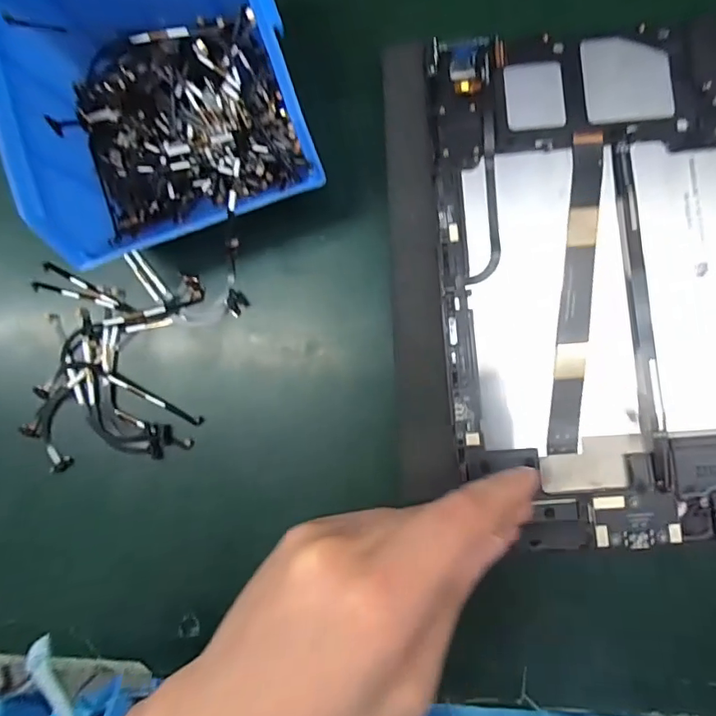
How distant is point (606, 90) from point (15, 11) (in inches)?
10.73

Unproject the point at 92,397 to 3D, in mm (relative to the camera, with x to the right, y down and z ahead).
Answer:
(-132, 18, 280)

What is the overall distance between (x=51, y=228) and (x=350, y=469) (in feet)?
0.552

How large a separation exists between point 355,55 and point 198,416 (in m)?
0.200

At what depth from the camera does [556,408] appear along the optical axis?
227mm

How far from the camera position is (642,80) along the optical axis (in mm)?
227

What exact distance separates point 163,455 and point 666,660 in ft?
1.097

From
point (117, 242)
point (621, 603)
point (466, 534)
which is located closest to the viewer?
point (466, 534)

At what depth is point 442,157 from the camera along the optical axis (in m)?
0.237

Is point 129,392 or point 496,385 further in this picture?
point 129,392

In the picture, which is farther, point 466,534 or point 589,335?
point 589,335

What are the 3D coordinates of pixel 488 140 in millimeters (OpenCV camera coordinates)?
(63, -103, 233)

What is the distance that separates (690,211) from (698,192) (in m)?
0.010

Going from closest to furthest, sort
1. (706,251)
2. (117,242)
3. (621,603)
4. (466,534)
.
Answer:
(466,534)
(706,251)
(117,242)
(621,603)

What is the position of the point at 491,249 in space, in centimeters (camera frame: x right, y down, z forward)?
(6.3, -5.2, 23.4)

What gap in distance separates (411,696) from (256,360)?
0.167 m

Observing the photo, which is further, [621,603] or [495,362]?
[621,603]

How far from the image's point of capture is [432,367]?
0.237 m

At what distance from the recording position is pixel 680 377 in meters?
0.216

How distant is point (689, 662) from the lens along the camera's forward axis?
32.1 centimetres

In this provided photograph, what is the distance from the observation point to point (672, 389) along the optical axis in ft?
0.709

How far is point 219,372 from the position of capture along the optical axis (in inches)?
10.78

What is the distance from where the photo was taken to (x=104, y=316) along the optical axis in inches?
11.02
